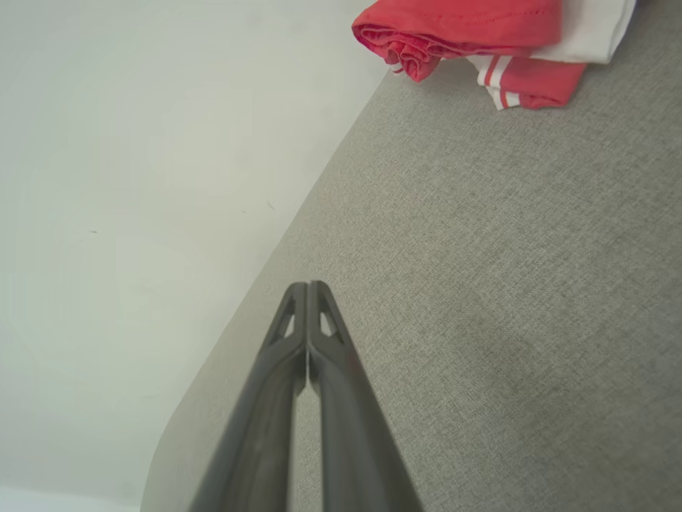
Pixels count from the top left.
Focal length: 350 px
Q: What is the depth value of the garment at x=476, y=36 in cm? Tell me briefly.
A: 18.7 centimeters.
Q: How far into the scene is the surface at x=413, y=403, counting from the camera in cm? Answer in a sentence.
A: I'd say 18.4 centimeters.
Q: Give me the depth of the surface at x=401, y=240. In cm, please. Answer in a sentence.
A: The surface at x=401, y=240 sits about 25.9 centimeters away.
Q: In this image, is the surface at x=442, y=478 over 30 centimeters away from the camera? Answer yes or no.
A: No
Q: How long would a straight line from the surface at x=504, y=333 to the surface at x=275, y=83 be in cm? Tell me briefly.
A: Around 50.4 centimeters.
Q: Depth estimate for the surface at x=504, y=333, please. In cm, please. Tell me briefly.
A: 16.3 centimeters, roughly.
